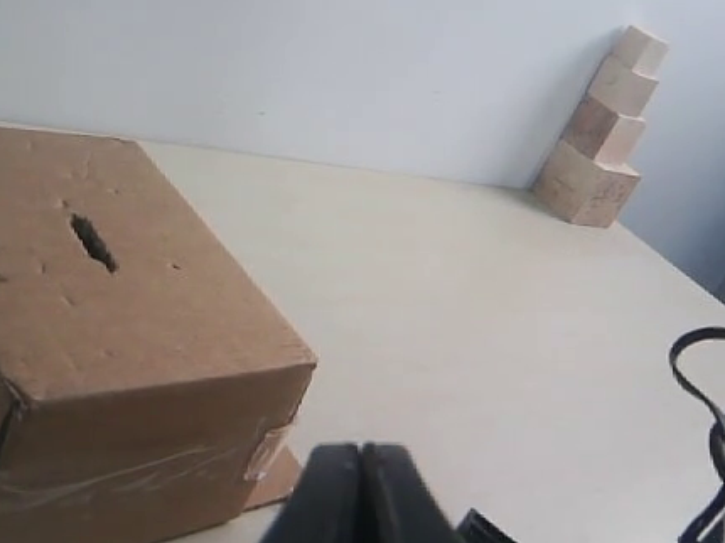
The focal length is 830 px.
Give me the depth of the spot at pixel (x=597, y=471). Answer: 57.8 cm
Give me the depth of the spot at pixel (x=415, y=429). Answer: 53.2 cm
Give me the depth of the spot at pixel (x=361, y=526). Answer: 9.5 cm
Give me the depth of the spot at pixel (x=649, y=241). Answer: 133.4 cm
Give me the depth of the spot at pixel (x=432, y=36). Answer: 82.8 cm
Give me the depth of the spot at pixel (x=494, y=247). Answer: 85.4 cm
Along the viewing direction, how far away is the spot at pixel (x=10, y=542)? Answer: 31.1 cm
